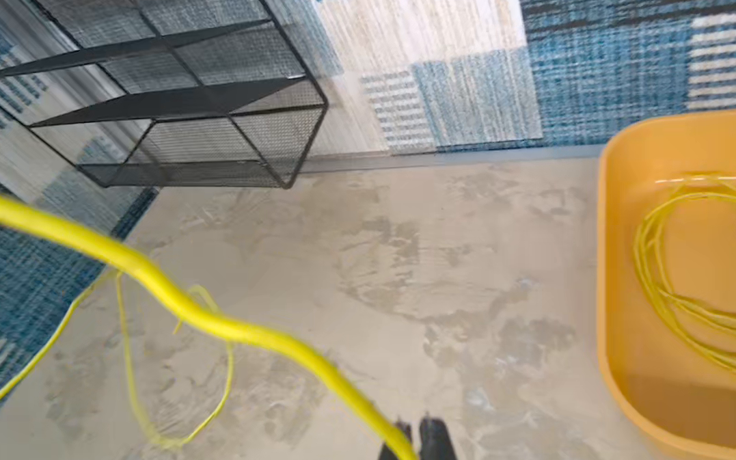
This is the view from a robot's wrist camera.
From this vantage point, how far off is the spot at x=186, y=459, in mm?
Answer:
Approx. 450 mm
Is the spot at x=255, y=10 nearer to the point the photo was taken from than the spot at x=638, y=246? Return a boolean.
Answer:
False
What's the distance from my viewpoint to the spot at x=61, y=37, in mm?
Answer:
Approx. 659 mm
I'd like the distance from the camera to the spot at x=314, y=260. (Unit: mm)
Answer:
Approx. 530 mm
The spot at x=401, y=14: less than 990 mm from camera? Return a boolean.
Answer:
True
